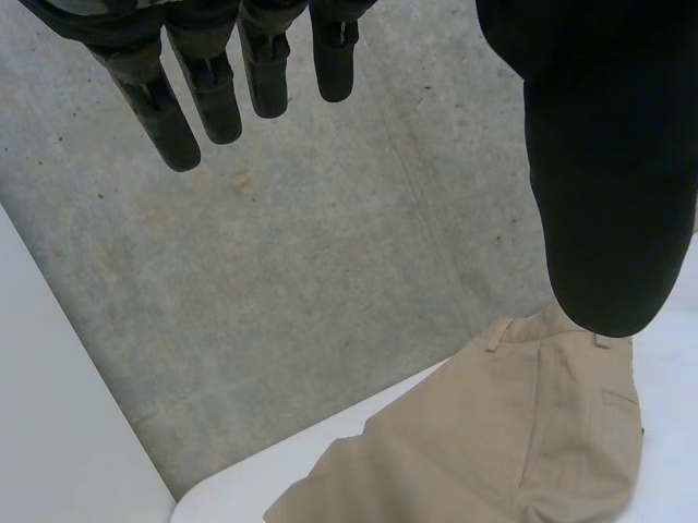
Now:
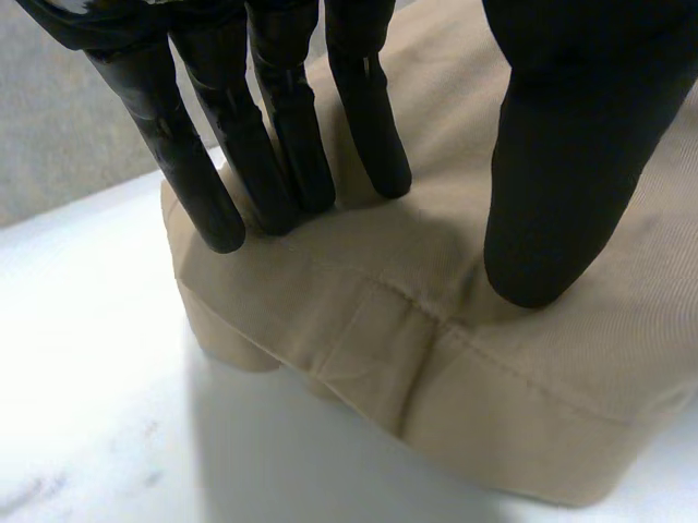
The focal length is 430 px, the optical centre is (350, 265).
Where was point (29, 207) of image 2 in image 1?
[239, 452]
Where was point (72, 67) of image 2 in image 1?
[281, 337]
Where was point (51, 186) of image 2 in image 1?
[256, 433]
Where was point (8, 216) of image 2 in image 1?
[222, 461]
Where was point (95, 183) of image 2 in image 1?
[290, 427]
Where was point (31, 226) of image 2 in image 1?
[242, 475]
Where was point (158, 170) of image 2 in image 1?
[342, 411]
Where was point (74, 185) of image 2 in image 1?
[274, 431]
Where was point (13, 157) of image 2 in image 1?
[231, 413]
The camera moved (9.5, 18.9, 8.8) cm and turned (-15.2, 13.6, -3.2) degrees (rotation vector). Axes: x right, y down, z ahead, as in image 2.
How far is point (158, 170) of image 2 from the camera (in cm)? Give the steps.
Same point in image 1: (342, 411)
Lens distortion: small
With the camera's turn undone = (342, 411) rotated by (15.2, -13.6, 3.2) degrees = (235, 291)
Shift in y = 291 − 170 = 121 px
Pixels from centre = 291 − 265 = 26 px
Depth = (focal length × move down − pixels from centre × move ahead) ÷ shift = (430 × 18.9 − 26 × 8.8) ÷ 121 = (8127 − 228.8) ÷ 121 = 7898.2 ÷ 121 = 65.3 cm
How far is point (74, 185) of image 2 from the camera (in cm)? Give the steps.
Same point in image 1: (274, 431)
Lens distortion: small
With the camera's turn undone = (274, 431) rotated by (15.2, -13.6, 3.2) degrees = (164, 309)
Shift in y = 309 − 185 = 124 px
Pixels from centre = 309 − 265 = 44 px
Depth = (focal length × move down − pixels from centre × move ahead) ÷ shift = (430 × 18.9 − 44 × 8.8) ÷ 124 = (8127 − 387.2) ÷ 124 = 7739.8 ÷ 124 = 62.4 cm
